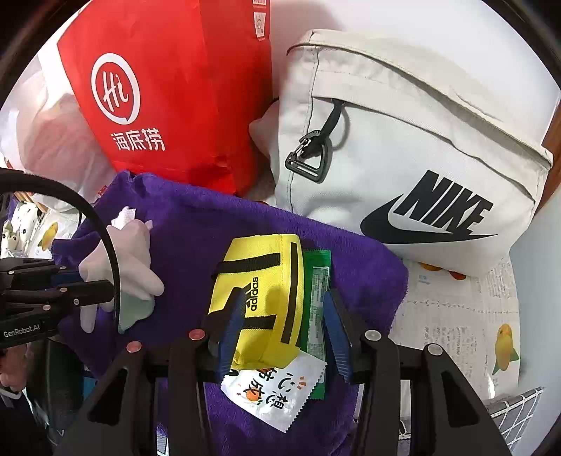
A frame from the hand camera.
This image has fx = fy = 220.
Q1. How far does pixel 456,236 sit from pixel 349,307, in inches?
A1. 4.5 inches

Q2. Along the viewing direction, how far away is pixel 147,160, in inches?
A2. 7.7 inches

Q3. From this vantage point, how far off is pixel 339,121, in inches?
A3. 5.3 inches

Q4. Does pixel 205,128 appear closer to the camera than pixel 284,326 in this picture?
A4. no

Q5. What distance separates pixel 349,307 from the camera, in inches?
A5. 6.1 inches

Q6. What's the camera's distance to pixel 234,273, in inches?
A6. 6.5 inches

